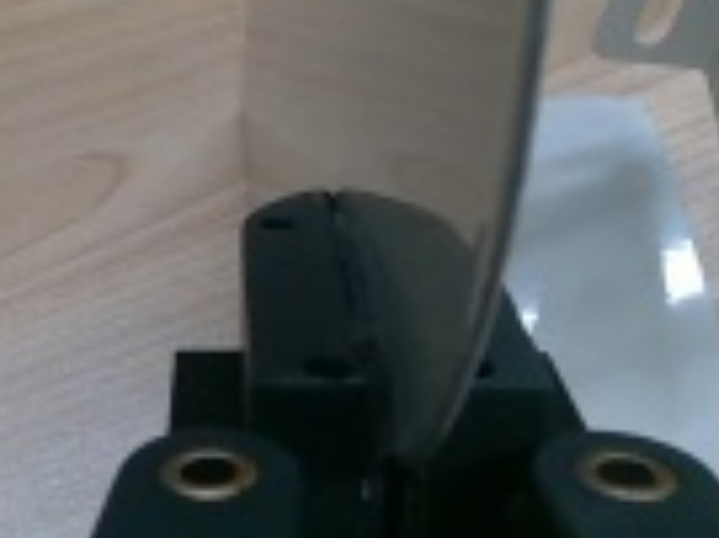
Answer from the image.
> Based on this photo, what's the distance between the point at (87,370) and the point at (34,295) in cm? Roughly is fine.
2 centimetres
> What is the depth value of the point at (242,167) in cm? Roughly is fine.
23 centimetres
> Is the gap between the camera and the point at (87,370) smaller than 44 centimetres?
Yes
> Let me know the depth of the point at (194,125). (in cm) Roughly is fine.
23 centimetres
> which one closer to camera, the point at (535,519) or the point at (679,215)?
The point at (535,519)
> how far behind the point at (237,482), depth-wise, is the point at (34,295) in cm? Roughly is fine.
13 centimetres
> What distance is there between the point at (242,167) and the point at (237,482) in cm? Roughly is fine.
16 centimetres
